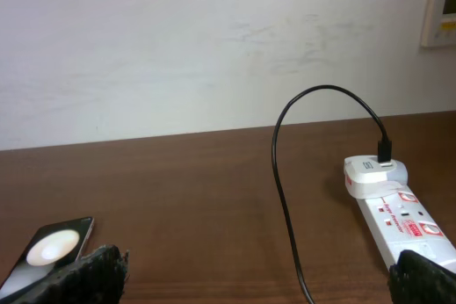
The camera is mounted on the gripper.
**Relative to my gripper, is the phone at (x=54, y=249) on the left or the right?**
left

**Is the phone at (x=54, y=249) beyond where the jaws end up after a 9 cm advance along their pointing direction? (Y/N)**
Y

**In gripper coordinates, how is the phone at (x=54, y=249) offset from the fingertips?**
left: 24.9 cm; down: 17.0 cm; forward: 18.8 cm

